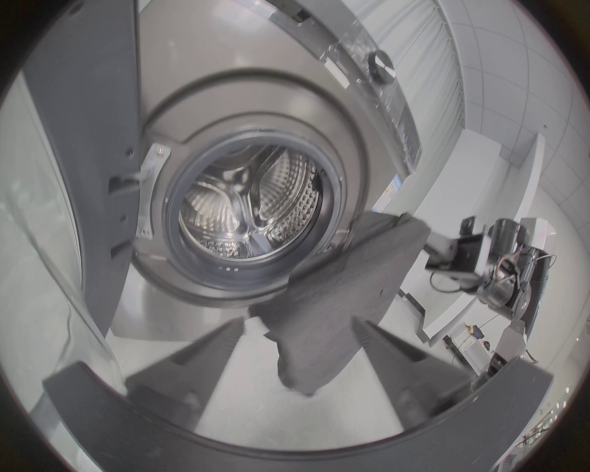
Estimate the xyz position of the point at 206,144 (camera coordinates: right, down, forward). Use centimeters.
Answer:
(-10.1, -10.4, 15.3)

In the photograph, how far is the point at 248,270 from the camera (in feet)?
1.25

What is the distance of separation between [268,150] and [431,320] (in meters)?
2.11

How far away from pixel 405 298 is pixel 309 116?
2.79 m

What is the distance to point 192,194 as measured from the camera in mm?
429

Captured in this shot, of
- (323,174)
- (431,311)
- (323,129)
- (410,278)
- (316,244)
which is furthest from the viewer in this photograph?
(410,278)

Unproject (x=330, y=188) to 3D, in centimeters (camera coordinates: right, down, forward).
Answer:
(6.6, -8.7, 28.6)

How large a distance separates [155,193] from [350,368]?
911mm

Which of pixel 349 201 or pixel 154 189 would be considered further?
pixel 349 201

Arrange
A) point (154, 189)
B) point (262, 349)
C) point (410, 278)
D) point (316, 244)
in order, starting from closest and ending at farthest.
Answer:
point (154, 189)
point (316, 244)
point (262, 349)
point (410, 278)

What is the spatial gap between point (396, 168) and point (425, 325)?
191.3 cm

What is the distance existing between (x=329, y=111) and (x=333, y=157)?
0.07 metres

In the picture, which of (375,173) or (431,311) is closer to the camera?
(375,173)

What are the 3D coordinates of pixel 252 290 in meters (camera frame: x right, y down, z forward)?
(-0.101, 0.128, 0.359)

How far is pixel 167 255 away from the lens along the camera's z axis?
0.688 feet

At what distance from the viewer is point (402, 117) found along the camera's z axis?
0.23 meters

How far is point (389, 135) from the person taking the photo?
0.25 metres

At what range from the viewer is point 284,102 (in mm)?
164

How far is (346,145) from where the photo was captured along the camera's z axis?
0.24 metres

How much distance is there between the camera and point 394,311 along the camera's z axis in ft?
4.89

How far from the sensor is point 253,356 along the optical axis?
0.47 meters

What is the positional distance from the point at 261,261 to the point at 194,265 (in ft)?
0.58

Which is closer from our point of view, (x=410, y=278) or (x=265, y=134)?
(x=265, y=134)
